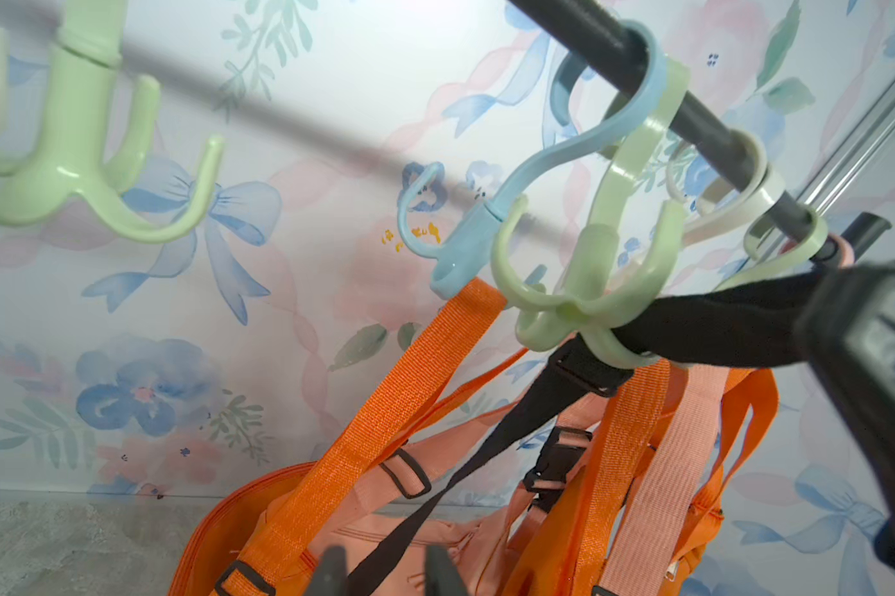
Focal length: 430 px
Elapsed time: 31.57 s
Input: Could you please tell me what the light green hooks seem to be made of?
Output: The light green hooks seem to be made of plastic.
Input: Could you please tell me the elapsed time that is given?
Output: The elapsed time given is 31.57 s.
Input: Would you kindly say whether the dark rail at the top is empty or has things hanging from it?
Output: The dark rail has several hooks hanging from it.
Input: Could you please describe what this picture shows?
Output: Orange and pink bags with straps are hanging from pastel plastic hooks on a dark rail, in front of a wall patterned with flowers and bows.
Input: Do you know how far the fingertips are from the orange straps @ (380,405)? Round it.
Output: 14 centimetres
